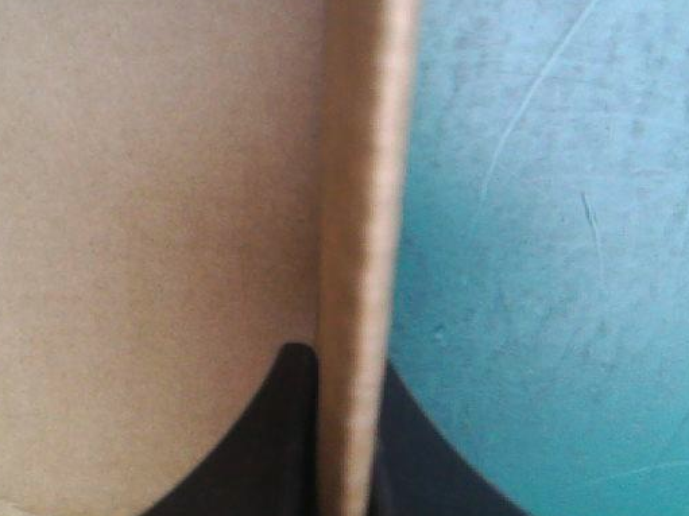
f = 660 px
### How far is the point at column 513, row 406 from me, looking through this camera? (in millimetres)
That's 182mm.

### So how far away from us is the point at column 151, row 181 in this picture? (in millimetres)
166mm.

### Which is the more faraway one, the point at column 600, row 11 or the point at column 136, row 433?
The point at column 136, row 433 is the farther one.

